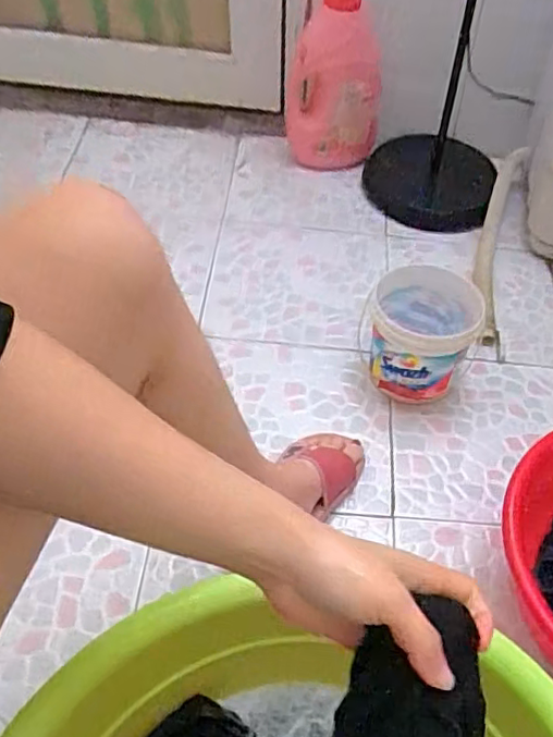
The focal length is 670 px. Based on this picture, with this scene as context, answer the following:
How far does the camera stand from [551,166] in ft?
3.95

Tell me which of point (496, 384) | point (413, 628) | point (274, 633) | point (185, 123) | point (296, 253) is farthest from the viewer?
point (185, 123)

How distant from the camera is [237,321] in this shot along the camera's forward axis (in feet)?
3.47

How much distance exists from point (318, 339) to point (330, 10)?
0.51 metres

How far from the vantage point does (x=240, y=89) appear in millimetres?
1282

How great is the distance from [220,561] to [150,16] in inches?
43.48

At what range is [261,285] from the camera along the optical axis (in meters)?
1.14

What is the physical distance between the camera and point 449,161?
1.30 meters

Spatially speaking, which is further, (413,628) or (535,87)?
(535,87)

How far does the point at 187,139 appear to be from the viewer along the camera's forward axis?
1316 mm

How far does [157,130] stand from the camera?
133.5cm

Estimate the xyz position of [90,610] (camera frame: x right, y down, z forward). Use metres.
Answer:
(-0.207, 0.273, 0.752)

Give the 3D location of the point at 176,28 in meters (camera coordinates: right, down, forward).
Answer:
(-0.154, -0.547, 1.235)

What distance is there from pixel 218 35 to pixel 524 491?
909mm

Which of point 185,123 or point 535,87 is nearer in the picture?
point 535,87

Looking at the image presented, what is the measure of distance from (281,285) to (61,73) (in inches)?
21.91

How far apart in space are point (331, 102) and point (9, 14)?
54.4 centimetres

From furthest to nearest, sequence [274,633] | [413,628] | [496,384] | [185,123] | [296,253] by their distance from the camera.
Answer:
[185,123] → [296,253] → [496,384] → [274,633] → [413,628]

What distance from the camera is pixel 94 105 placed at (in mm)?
1354

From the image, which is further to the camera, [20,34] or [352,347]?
[20,34]

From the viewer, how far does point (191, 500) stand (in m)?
0.36

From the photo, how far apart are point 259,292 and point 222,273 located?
0.217 ft

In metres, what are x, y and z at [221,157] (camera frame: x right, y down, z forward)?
(-0.089, -0.364, 1.283)
